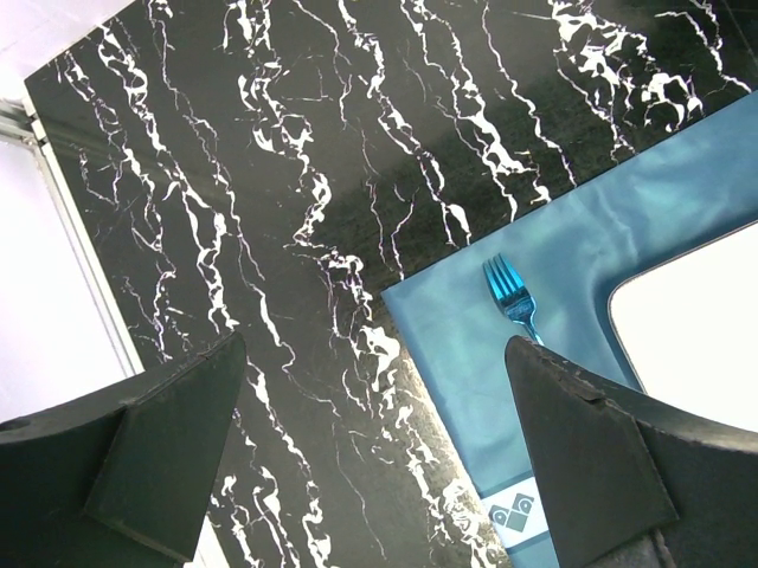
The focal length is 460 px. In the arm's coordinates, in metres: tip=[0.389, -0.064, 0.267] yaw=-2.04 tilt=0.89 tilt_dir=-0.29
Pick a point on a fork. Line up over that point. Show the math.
Fork: pixel (509, 290)
Spot straight below the gripper: (440, 314)
Gap right in the picture ≈ 0.057 m
Gap up in the picture ≈ 0.021 m
Picture right, in the arm's axes = (cos(yaw), sin(yaw)) = (cos(-2.04), sin(-2.04)) = (-0.452, -0.892)
Picture up, in the arm's axes = (-sin(yaw), cos(yaw)) = (0.892, -0.452)
Move = gap right × picture right + gap up × picture up = 0.057 × (-0.452, -0.892) + 0.021 × (0.892, -0.452) = (-0.007, -0.060) m
New position = tip + move = (0.389, -0.064) + (-0.007, -0.060) = (0.382, -0.124) m
Distance to move = √((-0.007)² + (-0.060)²) = 0.060 m
Lined up to begin with (within 0.02 m)? 0.060 ≥ 0.02, so no
